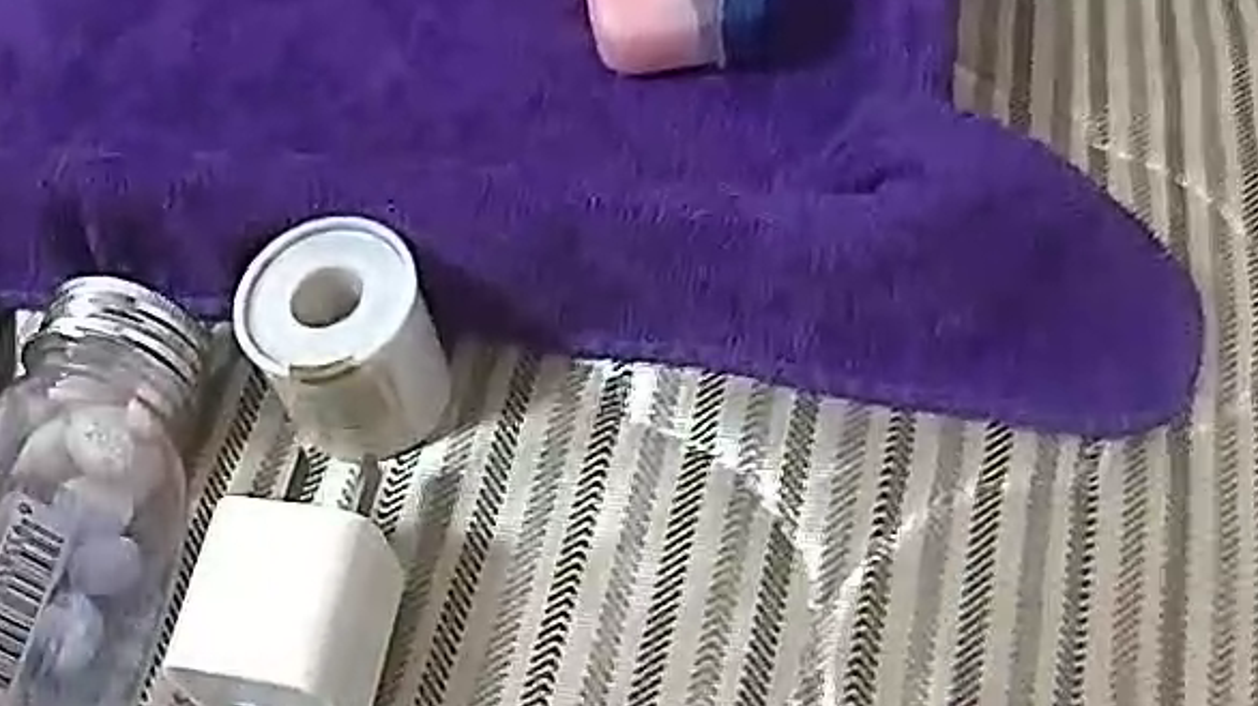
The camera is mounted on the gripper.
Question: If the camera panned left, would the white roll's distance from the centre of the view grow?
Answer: no

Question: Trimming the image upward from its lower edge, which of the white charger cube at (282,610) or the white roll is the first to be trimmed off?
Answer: the white charger cube

